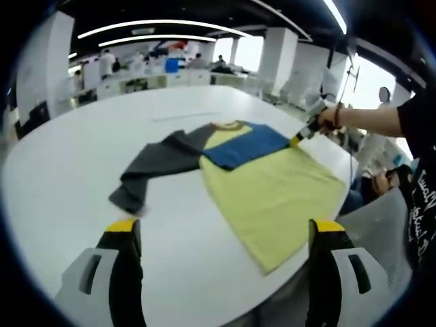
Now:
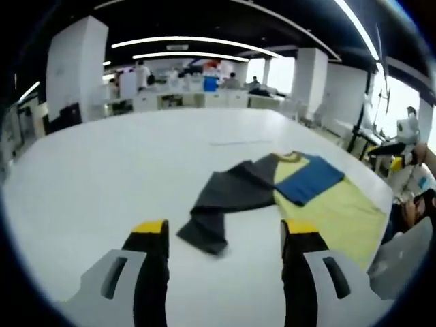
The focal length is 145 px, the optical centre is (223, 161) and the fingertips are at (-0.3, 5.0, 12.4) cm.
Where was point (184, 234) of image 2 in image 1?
[113, 198]
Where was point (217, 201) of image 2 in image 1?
[143, 168]
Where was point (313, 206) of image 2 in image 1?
[244, 171]
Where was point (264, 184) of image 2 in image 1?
[192, 150]
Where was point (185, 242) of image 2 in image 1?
[114, 205]
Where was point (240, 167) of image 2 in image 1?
[172, 137]
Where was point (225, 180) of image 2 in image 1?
[156, 149]
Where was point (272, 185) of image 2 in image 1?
[201, 151]
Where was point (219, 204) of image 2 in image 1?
[144, 169]
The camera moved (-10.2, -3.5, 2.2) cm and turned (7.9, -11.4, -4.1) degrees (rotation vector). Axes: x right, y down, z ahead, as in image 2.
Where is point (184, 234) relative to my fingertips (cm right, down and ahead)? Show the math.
In image 1: (113, 198)
Lens distortion: too large to triangulate
Depth ≈ 21.7 cm
Right of the camera ≈ -6.6 cm
Down from the camera ≈ 12.2 cm
From the fingertips = (right, down, depth) − fingertips = (-6.6, 12.2, 21.7) − (-0.3, 5.0, 12.4) = (-6.3, 7.2, 9.3) cm
Would closing now pinch that exact spot? no
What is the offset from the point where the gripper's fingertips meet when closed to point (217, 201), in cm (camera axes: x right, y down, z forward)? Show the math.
In image 1: (143, 168)
Lens distortion: too large to triangulate
Depth ≈ 27.5 cm
Right of the camera ≈ -1.2 cm
Down from the camera ≈ 7.8 cm
From the fingertips = (right, down, depth) − fingertips = (-1.2, 7.8, 27.5) − (-0.3, 5.0, 12.4) = (-0.9, 2.8, 15.1) cm
Would closing now pinch that exact spot? no
